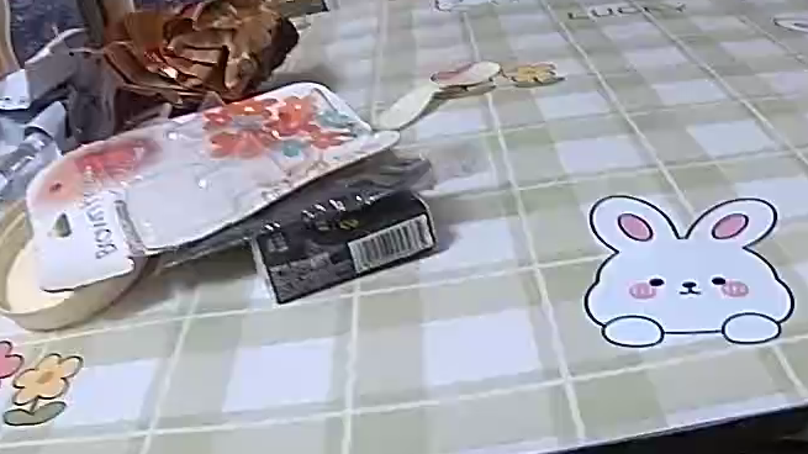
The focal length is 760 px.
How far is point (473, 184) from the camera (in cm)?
33.6
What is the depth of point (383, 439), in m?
0.213
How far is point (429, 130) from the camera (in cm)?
39.5
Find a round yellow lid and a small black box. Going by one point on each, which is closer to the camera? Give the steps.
Round yellow lid: at (22, 279), depth ≈ 30.9 cm
Small black box: at (349, 242), depth ≈ 27.8 cm
Depths: 27.8 < 30.9
Closer to the camera: small black box
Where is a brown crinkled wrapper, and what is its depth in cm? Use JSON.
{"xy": [201, 51], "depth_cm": 38.3}
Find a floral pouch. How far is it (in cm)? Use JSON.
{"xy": [201, 174], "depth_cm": 32.0}
